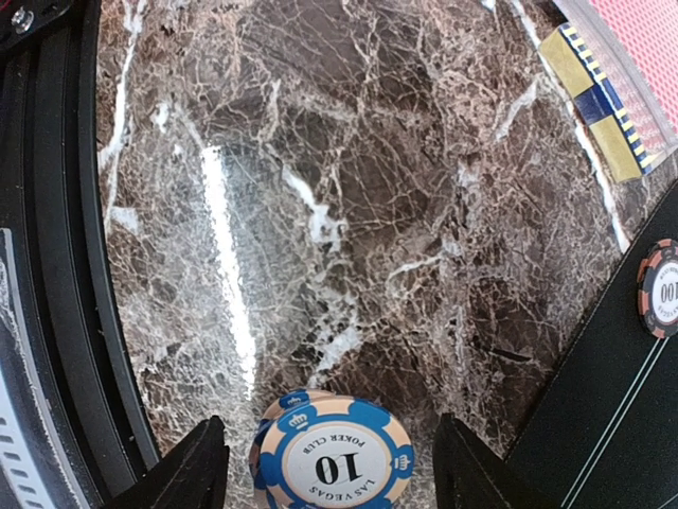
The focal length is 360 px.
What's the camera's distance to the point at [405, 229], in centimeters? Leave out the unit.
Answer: 12.0
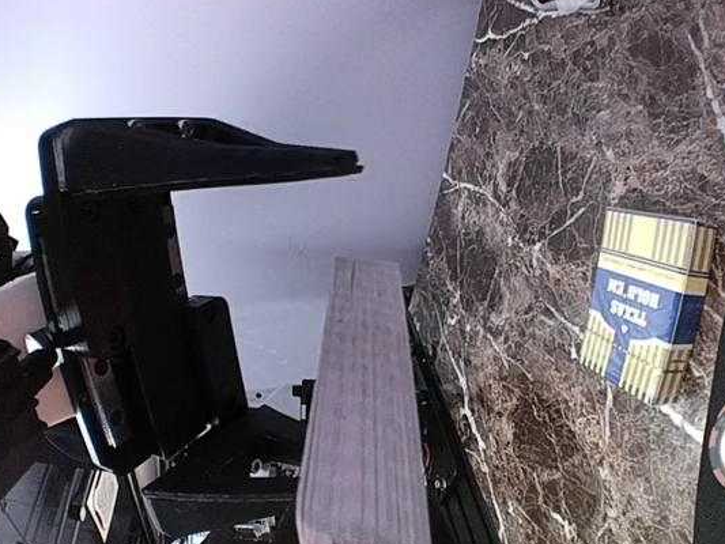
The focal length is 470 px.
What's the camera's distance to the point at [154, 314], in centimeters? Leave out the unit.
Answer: 15.0
